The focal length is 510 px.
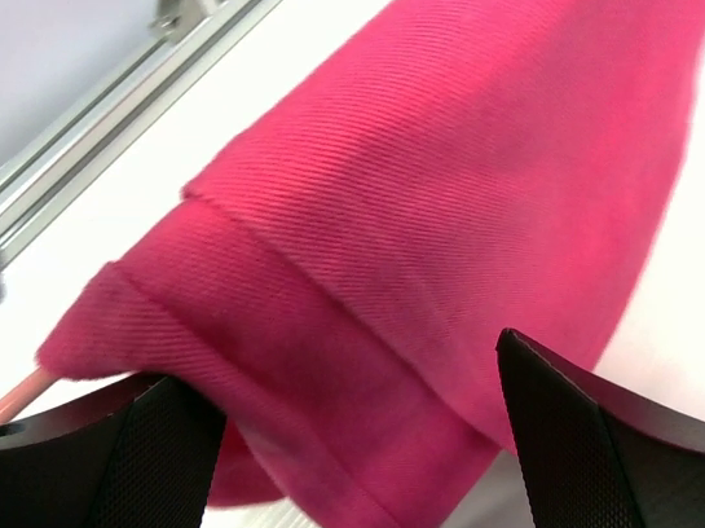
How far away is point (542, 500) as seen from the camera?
0.113 meters

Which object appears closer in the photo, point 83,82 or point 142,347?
point 142,347

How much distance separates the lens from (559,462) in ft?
0.339

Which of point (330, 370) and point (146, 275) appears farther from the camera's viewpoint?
point (330, 370)

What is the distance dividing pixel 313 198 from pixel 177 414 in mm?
55

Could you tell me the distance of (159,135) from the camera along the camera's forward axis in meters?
0.458

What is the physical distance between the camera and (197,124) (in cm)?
45.4

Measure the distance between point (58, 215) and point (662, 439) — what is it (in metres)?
0.474

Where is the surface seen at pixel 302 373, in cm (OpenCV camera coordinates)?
(-1.2, 2.7, 12.4)

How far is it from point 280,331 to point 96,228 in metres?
0.368

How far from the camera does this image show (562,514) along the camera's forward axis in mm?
101

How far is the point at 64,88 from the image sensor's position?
1.666 feet

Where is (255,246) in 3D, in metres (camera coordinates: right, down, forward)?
(-0.020, -0.004, 0.105)

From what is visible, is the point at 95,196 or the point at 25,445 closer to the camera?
the point at 25,445

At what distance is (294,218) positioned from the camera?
0.108 m

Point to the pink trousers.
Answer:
[472, 188]

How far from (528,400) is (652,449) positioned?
57 millimetres

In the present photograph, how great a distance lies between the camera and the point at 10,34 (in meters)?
0.451
